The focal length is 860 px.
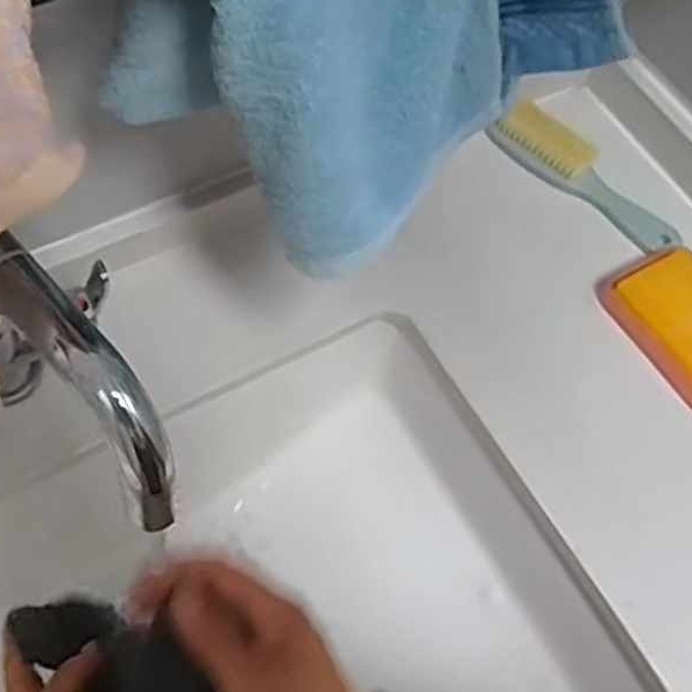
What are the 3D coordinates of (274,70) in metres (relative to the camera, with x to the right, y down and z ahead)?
(-0.029, -0.107, 0.329)

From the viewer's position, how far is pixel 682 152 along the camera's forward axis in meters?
0.69

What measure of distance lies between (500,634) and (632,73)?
429 mm

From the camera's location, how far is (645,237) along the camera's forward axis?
2.203 ft

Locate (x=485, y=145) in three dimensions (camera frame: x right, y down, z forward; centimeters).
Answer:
(10.5, -15.8, 69.2)

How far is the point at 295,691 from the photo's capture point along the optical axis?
1.276 ft

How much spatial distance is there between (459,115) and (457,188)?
271 mm

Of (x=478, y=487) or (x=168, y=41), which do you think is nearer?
(x=168, y=41)

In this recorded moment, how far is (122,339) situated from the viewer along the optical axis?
1.944ft

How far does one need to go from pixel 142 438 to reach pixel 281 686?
149 mm

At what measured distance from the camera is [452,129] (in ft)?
1.40

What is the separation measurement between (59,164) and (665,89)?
54.6 centimetres

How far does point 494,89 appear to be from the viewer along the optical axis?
42.6 centimetres

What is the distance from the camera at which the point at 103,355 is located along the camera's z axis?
31.2cm

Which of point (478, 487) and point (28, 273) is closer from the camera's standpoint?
point (28, 273)

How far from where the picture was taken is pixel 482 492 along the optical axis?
2.032ft

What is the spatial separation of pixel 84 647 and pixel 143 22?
33.4 cm

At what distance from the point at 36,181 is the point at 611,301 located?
474mm

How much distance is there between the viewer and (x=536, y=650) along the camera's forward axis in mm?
617

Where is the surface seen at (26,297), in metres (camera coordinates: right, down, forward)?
(-0.123, -0.019, 0.315)
